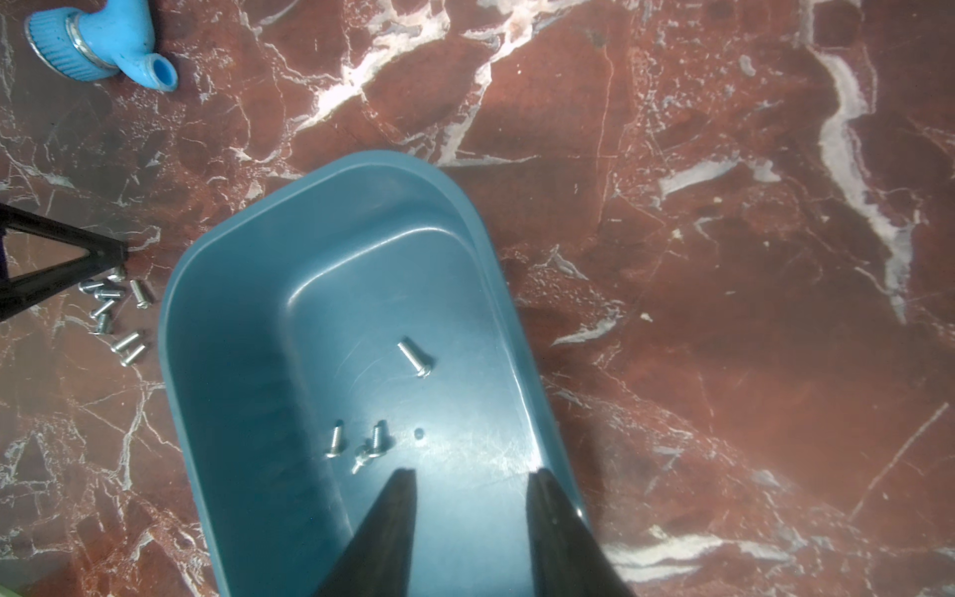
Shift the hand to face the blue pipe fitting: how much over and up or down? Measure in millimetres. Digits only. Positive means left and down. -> (+254, -126)
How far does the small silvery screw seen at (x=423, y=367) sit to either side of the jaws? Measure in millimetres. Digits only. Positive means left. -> +28
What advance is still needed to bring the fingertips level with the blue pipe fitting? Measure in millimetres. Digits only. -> 202
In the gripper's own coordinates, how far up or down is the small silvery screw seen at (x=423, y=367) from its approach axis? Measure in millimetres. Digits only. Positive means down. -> +32
